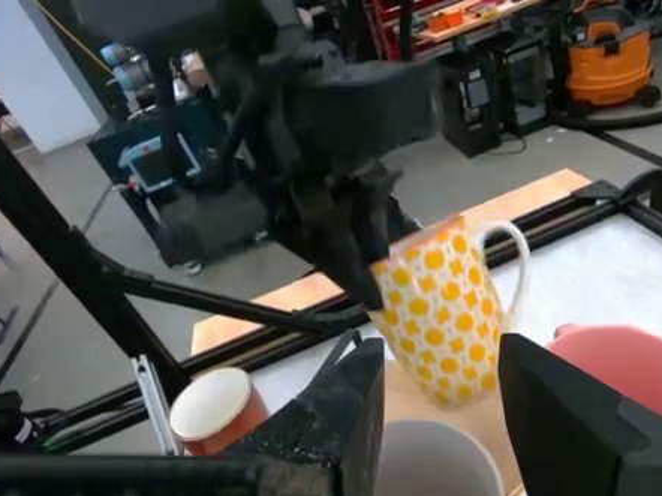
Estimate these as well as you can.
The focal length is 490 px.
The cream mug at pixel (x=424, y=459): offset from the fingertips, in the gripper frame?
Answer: 0.009 meters right, 0.140 meters down, 0.126 meters forward
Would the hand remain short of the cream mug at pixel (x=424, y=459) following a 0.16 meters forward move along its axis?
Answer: nope
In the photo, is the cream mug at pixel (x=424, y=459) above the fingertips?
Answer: nope
